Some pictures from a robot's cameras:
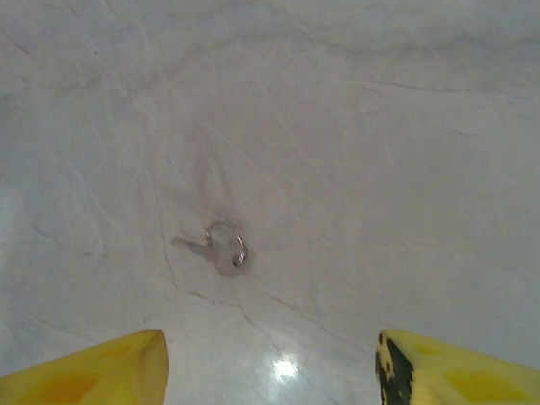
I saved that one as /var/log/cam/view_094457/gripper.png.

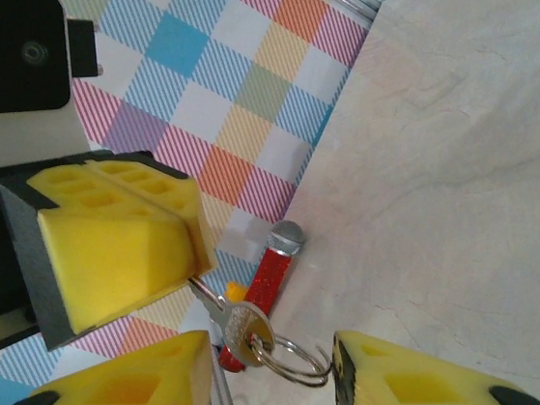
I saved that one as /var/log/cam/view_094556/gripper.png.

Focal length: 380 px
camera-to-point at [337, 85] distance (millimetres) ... 763
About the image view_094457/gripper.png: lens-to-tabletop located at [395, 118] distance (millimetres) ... 141
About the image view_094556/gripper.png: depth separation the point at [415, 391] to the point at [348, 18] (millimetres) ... 687
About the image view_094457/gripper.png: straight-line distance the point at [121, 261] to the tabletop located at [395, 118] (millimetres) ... 149
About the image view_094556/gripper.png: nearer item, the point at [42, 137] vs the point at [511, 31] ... point at [42, 137]
